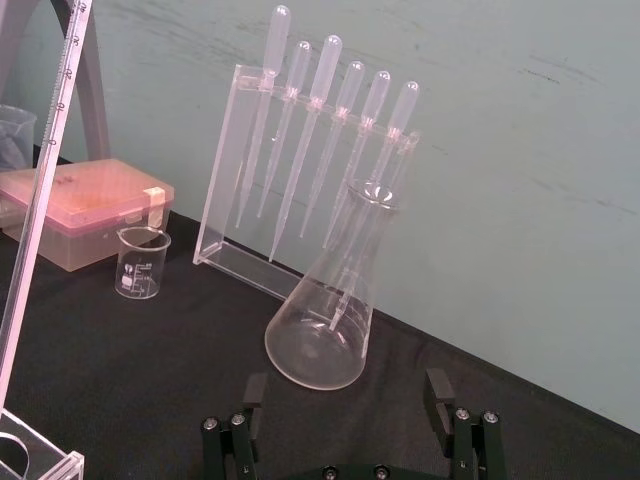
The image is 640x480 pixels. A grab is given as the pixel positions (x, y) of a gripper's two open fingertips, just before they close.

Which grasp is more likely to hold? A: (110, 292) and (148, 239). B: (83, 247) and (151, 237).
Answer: A

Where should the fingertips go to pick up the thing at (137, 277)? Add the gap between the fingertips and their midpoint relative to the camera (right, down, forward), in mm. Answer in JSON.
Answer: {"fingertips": [[99, 263], [178, 270]], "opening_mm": 61, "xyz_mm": [-153, 17, 327]}

